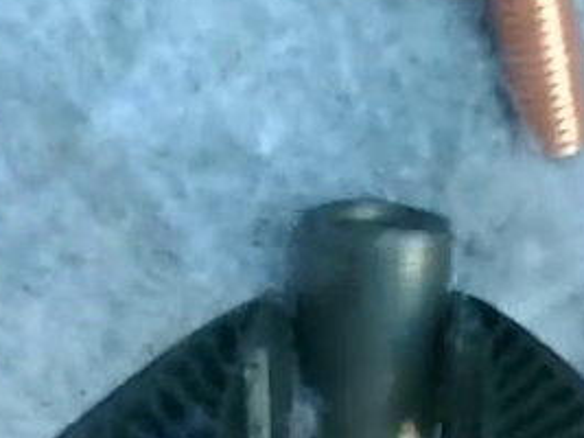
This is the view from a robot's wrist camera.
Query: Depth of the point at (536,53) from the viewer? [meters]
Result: approx. 0.105 m
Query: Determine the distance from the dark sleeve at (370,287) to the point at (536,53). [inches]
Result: approx. 1.3 in
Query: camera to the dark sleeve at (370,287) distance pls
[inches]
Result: approx. 4.4 in
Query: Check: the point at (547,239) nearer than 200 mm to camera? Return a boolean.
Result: true
